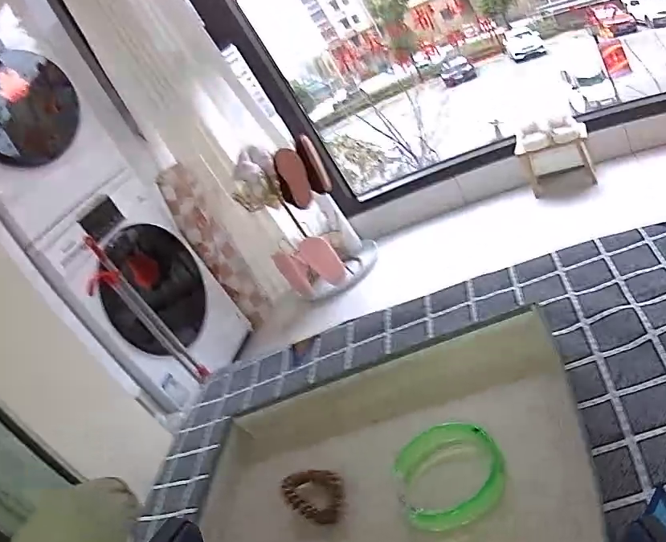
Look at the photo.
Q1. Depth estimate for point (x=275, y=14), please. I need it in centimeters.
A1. The range from the camera to point (x=275, y=14) is 184.7 cm.

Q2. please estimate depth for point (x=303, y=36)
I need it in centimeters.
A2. Point (x=303, y=36) appears at a camera distance of 188.7 cm.

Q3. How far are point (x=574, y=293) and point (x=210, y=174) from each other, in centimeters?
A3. Measured in 3D, the distance from point (x=574, y=293) to point (x=210, y=174) is 180.0 cm.

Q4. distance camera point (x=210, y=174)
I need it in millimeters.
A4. Seen from the camera, point (x=210, y=174) lies at a depth of 1976 mm.

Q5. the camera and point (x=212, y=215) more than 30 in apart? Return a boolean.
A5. true

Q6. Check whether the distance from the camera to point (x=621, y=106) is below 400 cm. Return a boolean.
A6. true

